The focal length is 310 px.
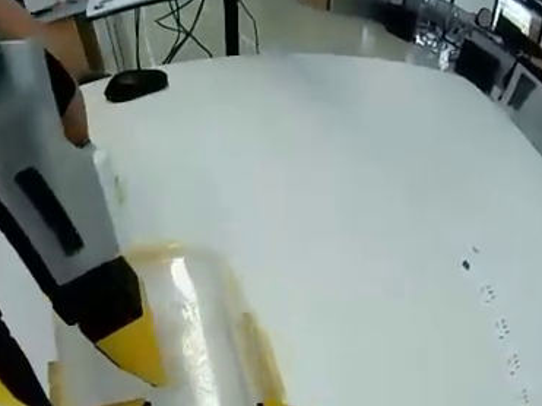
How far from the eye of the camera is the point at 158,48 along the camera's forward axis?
1.83 meters

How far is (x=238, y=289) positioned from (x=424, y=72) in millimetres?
745

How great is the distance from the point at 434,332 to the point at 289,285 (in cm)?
14.7

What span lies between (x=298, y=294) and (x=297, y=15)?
4283 millimetres

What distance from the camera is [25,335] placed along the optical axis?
17.9cm

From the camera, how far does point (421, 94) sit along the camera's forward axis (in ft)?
1.86

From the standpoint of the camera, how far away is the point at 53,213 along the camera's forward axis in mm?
62

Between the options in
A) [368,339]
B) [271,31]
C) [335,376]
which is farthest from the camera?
[271,31]

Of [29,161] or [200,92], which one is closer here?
[29,161]

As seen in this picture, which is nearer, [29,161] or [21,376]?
[29,161]

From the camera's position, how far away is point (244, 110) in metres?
0.41

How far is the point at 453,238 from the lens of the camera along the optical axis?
31.5 centimetres

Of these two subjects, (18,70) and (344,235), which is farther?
(344,235)

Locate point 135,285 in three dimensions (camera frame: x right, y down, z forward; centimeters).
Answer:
(-4.1, 2.5, 8.5)

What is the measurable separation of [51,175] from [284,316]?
0.21m

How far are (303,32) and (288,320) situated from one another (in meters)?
3.48

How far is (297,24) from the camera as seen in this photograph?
10.756ft

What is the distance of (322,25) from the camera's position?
3.39 meters

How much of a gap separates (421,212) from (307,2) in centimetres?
505.5

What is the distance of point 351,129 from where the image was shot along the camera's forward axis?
16.44 inches

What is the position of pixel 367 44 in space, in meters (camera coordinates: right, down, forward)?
(1.214, -1.856, 3.152)

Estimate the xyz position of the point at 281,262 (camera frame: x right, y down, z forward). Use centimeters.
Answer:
(0.9, 5.1, 26.3)

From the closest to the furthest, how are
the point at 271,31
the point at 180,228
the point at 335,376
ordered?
the point at 335,376, the point at 180,228, the point at 271,31
